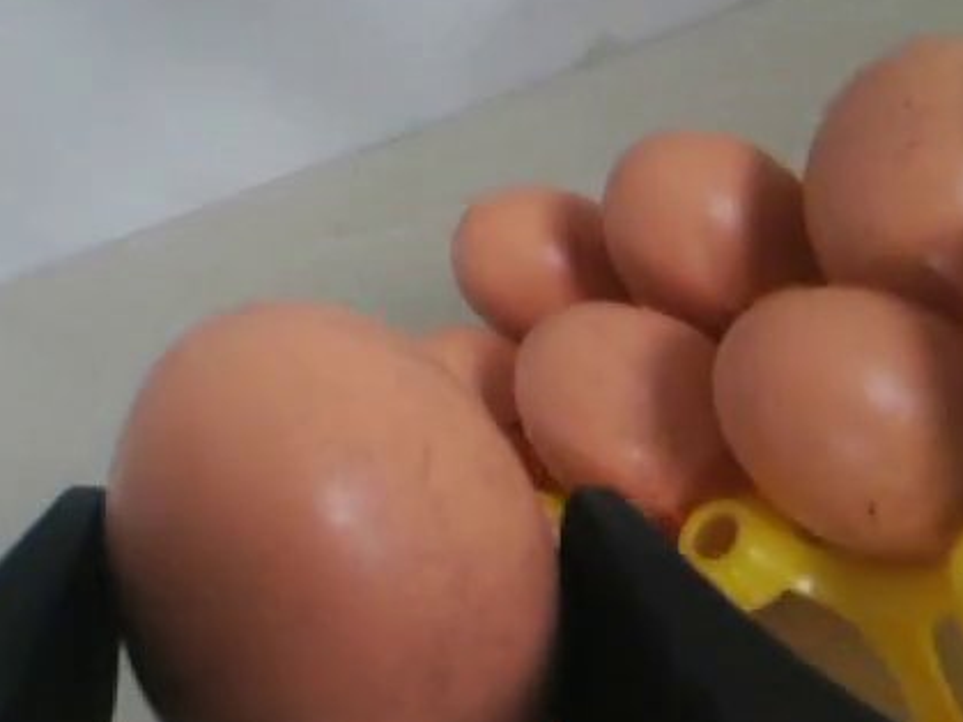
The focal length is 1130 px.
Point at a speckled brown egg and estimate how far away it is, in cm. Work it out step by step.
Location: (704, 210)
Opposite edges: (619, 270), (791, 174)
Apparent size = √((791 - 619)² + (270 - 174)²) = 197 px
Physical size ≈ 4.0 cm
Distance = focal length · physical size / apparent size = 1130 · 4.0 / 197 = 22.9 cm
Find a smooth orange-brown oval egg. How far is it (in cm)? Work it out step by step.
Location: (867, 417)
Opposite edges: (789, 290), (952, 537)
Apparent size = √((952 - 789)² + (537 - 290)²) = 296 px
Physical size ≈ 4.5 cm
Distance = focal length · physical size / apparent size = 1130 · 4.5 / 296 = 17.2 cm
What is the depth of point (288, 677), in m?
0.091
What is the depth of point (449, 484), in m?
0.097
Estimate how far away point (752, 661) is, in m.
0.085
